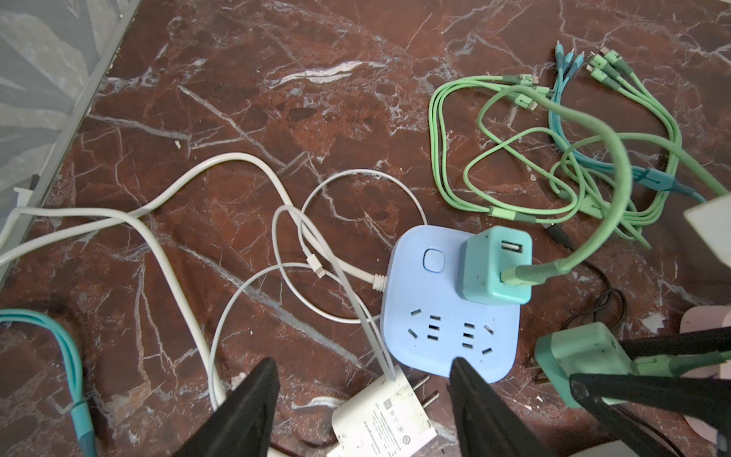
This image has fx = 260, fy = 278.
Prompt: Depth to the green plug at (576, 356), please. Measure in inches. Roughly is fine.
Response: 7 inches

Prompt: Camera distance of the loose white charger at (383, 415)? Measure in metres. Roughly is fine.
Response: 0.17 metres

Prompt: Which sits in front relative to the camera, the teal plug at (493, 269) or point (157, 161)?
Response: The teal plug at (493, 269)

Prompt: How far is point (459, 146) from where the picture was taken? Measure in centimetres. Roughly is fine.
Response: 25 centimetres

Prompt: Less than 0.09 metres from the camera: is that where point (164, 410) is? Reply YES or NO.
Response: NO

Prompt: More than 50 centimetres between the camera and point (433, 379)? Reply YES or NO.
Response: NO

